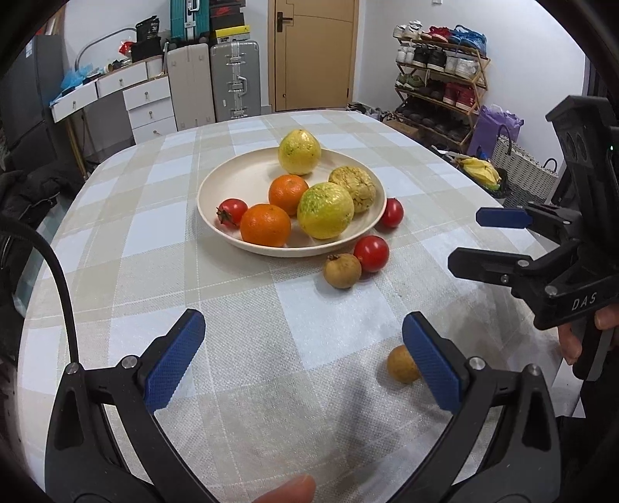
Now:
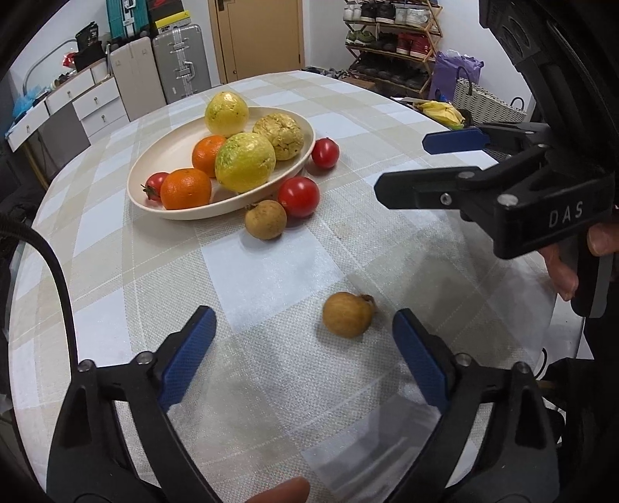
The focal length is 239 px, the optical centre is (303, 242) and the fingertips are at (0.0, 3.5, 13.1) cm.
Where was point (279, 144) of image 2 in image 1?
[355, 199]
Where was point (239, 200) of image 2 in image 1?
[321, 249]
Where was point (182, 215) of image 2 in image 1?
[261, 250]
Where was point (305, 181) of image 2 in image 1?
[379, 241]
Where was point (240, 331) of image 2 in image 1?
[311, 367]
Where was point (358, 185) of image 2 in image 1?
[416, 247]
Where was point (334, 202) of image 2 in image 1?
[396, 261]
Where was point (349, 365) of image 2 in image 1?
[401, 404]
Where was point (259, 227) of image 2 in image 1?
[339, 278]
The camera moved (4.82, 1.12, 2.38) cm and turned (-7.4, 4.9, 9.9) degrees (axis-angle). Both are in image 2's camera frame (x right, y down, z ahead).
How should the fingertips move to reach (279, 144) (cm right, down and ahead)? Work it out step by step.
Same point in image 1: (355, 199)
Lens distortion: small
Corrected for the turn = (355, 199) rotated by (7.4, -4.9, -9.9) degrees = (324, 160)
Parallax in x = 324 - 279 = 45 px
Pixels from centre = 324 - 303 = 21 px
Depth = (focal length * move right - pixels from centre * move ahead) / parallax = (239 * 4.82 - 21 * 2.38) / 45 = (1151.98 - 49.98) / 45 = 1102 / 45 = 24.5 cm
Right of the camera ≈ -2.6 cm
Down from the camera ≈ -10.7 cm
From the fingertips = (right, down, depth) - fingertips = (-2.6, -10.7, 24.5) - (0.0, 3.5, 13.1) = (-2.6, -14.2, 11.4) cm
Between the fingers? no
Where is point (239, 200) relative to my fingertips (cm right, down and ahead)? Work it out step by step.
Same point in image 1: (321, 249)
Lens distortion: small
Corrected for the turn = (321, 249) rotated by (7.4, -4.9, -9.9) degrees = (299, 217)
Parallax in x = 299 - 239 = 60 px
Pixels from centre = 299 - 303 = -4 px
Depth = (focal length * move right - pixels from centre * move ahead) / parallax = (239 * 4.82 - (-4) * 2.38) / 60 = (1151.98 - (-9.52)) / 60 = 1161.5 / 60 = 19.4 cm
Right of the camera ≈ -5.4 cm
Down from the camera ≈ -3.5 cm
From the fingertips = (right, down, depth) - fingertips = (-5.4, -3.5, 19.4) - (0.0, 3.5, 13.1) = (-5.4, -7.0, 6.3) cm
Between the fingers? no
